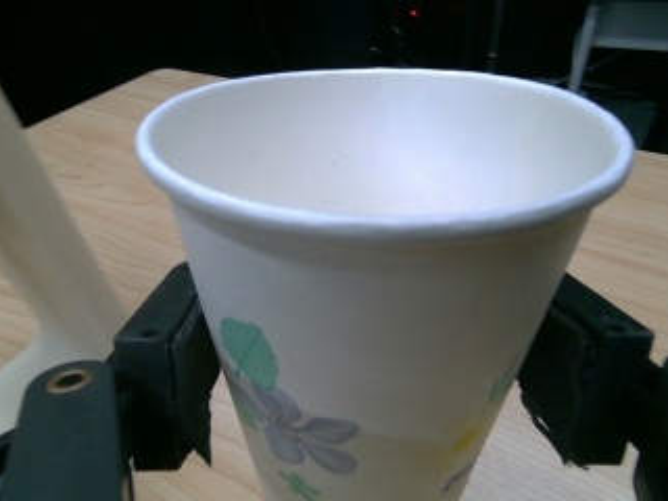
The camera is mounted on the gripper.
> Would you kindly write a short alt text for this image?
A flower-patterned paper cup between black gripper jaws at a wooden table.
> How far away from the viewer does the surface at 322,101 sit?
9.2 centimeters
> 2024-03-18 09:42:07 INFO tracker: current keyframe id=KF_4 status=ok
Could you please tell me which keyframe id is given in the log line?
KF_4
> quick q: the paper cup at pixel 383,274 farther from cam than the surface at 15,387? True or false?
False
> how far the surface at 15,387 from the paper cup at pixel 383,274
26.5 centimeters
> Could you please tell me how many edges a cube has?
12 edges
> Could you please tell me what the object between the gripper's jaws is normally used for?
Holding drinks
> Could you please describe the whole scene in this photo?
A white paper cup with a floral and leaf pattern sits between the black jaws of a gripper, above a light wood-grain tabletop. A smooth, cream-coloured object is partly visible at the left edge. The background is mostly dark, with a small red light near the top.
